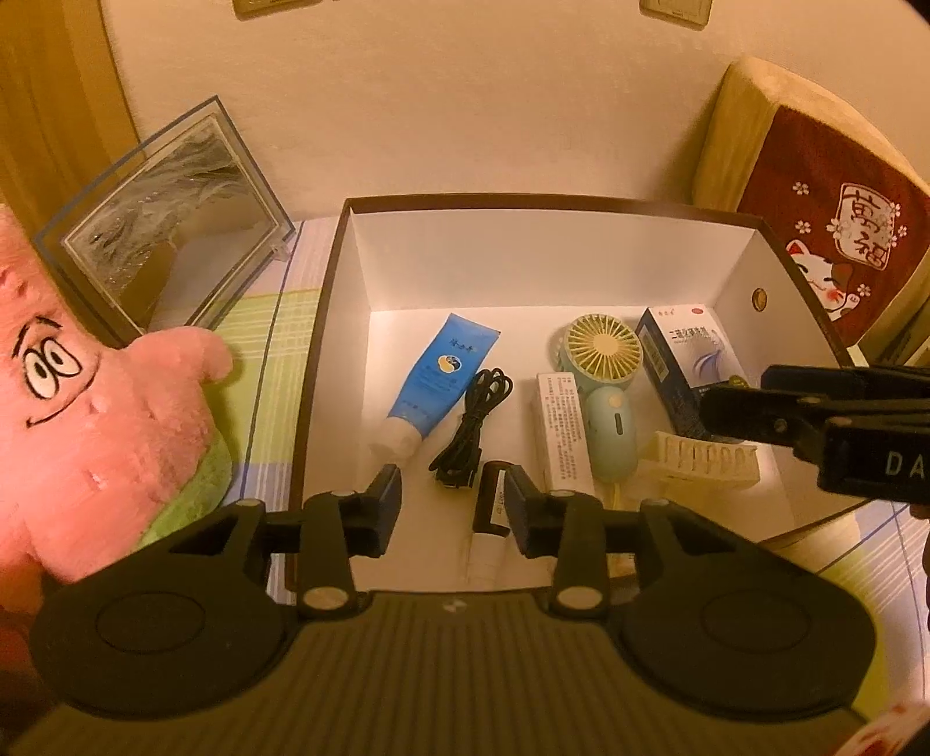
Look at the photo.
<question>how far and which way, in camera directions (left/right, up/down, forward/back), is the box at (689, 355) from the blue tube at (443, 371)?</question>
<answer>18.5 cm right, 1.2 cm up and 2.8 cm back.</answer>
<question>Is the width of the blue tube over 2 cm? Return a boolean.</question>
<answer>True</answer>
